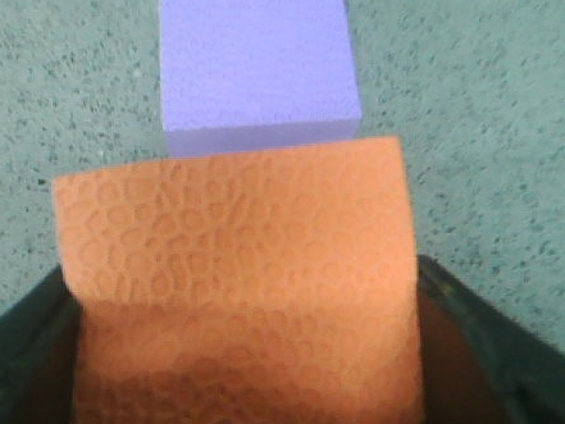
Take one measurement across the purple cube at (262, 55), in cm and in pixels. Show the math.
Physical size ≈ 6.0 cm
Endpoints: (161, 63), (350, 49)
Size in the image = √((350 - 161)² + (63 - 49)²) = 190 px
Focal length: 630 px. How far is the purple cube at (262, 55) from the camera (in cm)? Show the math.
Depth = focal length · physical size / size in the image = 630 · 6.0 / 190 = 19.9 cm
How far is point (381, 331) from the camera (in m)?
0.101
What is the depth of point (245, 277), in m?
0.101
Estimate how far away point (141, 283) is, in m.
0.100
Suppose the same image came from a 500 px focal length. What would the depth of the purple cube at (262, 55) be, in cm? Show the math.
Depth = focal length · physical size / size in the image = 500 · 6.0 / 190 = 15.8 cm
